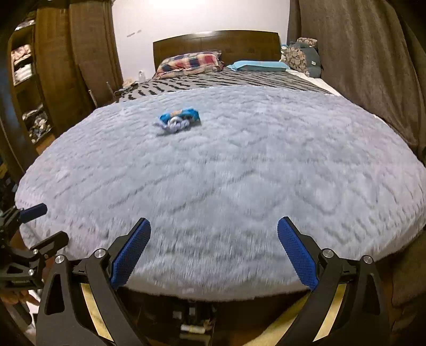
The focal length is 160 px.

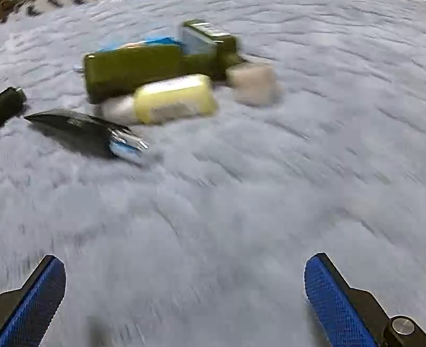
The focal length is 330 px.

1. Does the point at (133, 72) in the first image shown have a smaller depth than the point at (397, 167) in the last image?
no
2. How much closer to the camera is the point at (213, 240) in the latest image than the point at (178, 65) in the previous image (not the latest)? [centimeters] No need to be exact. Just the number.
114
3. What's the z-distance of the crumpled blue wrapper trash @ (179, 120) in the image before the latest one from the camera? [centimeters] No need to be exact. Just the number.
34
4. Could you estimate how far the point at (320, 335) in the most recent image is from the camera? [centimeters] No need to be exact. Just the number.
12
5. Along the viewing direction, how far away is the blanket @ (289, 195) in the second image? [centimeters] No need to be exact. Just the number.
16
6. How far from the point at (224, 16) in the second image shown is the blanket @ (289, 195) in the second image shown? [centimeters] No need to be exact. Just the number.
35
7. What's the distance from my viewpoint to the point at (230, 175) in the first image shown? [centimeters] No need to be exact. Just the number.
22
